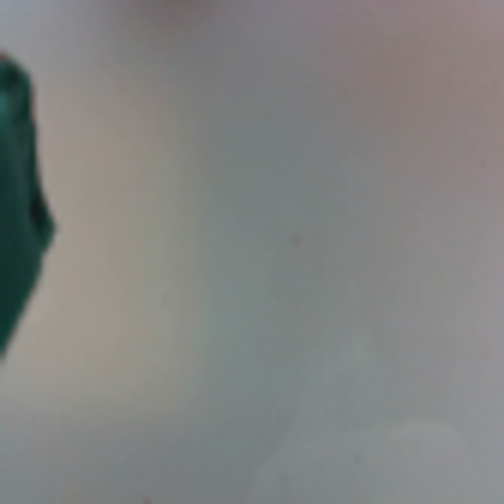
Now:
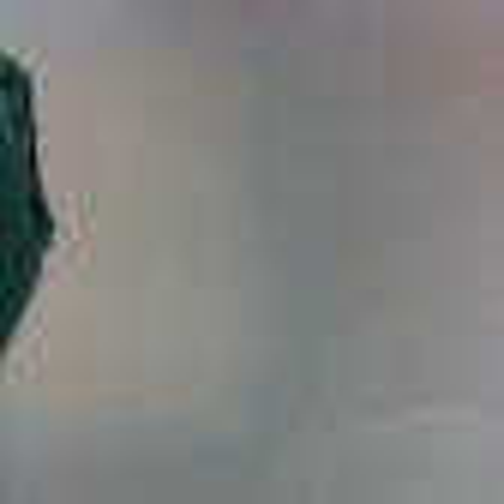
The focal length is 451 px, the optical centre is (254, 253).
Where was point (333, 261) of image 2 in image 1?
[336, 277]
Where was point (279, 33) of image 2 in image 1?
[279, 20]
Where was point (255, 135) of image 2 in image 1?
[250, 134]
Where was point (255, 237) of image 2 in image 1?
[248, 249]
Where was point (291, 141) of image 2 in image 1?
[290, 141]
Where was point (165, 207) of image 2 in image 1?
[149, 213]
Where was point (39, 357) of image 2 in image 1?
[16, 371]
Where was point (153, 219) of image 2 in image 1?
[135, 226]
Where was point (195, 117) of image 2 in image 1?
[183, 113]
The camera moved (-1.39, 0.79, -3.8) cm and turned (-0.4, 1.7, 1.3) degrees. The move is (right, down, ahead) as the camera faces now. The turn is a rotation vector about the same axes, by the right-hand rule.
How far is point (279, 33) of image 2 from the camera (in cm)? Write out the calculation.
In image 1: (279, 20)
Lens distortion: too large to triangulate
Estimated depth: about 32.4 cm
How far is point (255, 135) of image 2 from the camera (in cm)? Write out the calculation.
In image 1: (250, 134)
Lens distortion: small
Without the rotation = (250, 134) rotated by (0.4, -1.7, -1.3) degrees = (234, 131)
Shift in x = 234 - 255 = -21 px
Pixels from centre = 234 - 254 = -20 px
Depth = (focal length * move right - pixels from centre * move ahead) / shift = (451 * (-1.39) - (-20) * (-3.8)) / (-21) = (-626.89 - 76) / (-21) = -702.89 / (-21) = 33.5 cm
